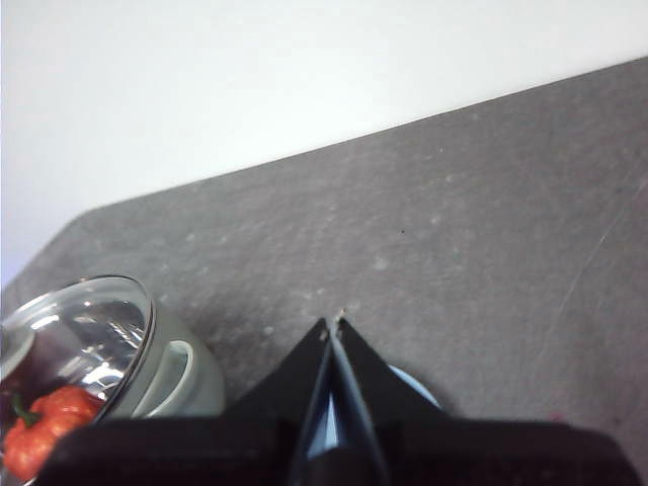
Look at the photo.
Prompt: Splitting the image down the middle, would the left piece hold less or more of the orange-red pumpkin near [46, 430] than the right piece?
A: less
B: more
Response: B

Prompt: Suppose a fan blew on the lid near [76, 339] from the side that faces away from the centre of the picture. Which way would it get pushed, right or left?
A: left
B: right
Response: B

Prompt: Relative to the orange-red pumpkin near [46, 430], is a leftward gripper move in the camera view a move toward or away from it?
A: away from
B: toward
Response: B

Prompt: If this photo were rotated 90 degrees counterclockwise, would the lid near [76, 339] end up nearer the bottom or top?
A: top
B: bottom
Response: B

